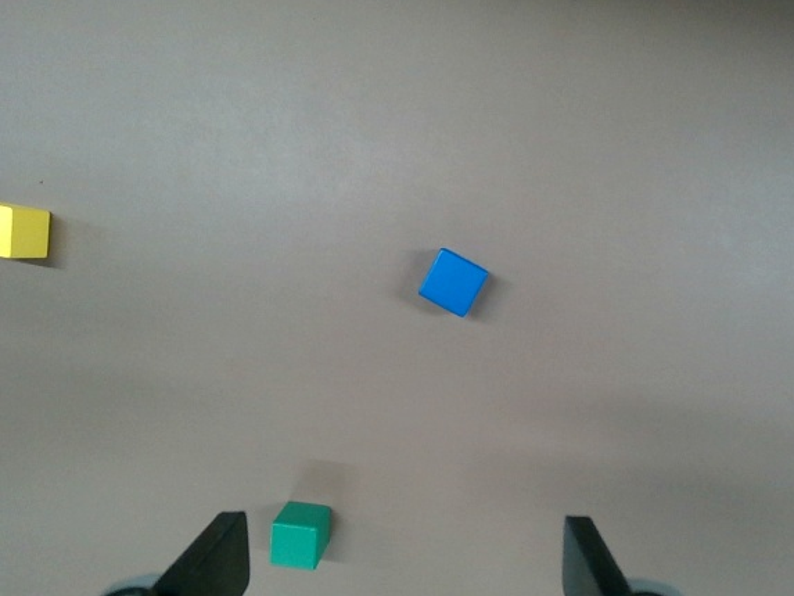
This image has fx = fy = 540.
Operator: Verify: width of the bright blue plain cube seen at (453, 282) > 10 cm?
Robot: Nope
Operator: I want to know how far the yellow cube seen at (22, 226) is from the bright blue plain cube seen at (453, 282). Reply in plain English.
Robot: A straight line from the yellow cube seen at (22, 226) to the bright blue plain cube seen at (453, 282) would be 43.6 cm long.
